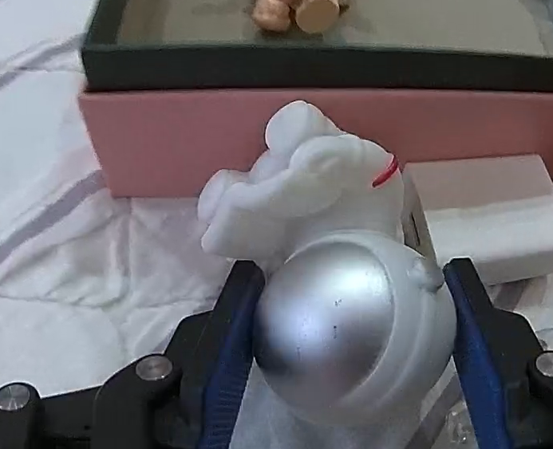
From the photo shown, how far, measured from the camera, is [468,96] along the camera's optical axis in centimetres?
12.5

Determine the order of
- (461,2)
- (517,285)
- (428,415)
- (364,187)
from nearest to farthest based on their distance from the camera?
(364,187) < (428,415) < (517,285) < (461,2)

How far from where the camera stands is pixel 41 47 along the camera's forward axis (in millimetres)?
185

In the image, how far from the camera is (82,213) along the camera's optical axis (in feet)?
0.49

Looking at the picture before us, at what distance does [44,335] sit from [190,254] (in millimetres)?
51

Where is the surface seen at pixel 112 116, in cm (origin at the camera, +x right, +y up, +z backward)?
(-4.4, 2.7, -12.3)

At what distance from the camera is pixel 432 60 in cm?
11.7

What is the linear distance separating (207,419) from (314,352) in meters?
0.03

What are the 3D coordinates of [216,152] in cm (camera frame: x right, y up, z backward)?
(-1.7, 2.0, -13.9)

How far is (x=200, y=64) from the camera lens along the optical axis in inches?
4.47

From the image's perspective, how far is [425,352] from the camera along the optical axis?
0.282 feet

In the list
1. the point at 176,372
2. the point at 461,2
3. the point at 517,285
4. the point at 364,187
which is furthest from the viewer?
the point at 461,2

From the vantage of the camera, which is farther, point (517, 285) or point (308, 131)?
point (517, 285)

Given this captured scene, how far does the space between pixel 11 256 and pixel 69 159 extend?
0.130 feet

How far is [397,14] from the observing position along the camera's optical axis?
0.681 feet

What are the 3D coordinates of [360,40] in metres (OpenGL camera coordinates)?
(0.035, 0.078, -0.196)

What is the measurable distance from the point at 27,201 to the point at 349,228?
10.9 cm

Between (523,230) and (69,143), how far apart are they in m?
0.15

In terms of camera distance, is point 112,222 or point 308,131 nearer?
point 308,131

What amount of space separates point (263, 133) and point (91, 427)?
90 millimetres

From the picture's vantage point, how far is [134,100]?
0.12 m

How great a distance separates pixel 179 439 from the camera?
0.07m

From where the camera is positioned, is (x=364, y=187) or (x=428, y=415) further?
(x=428, y=415)
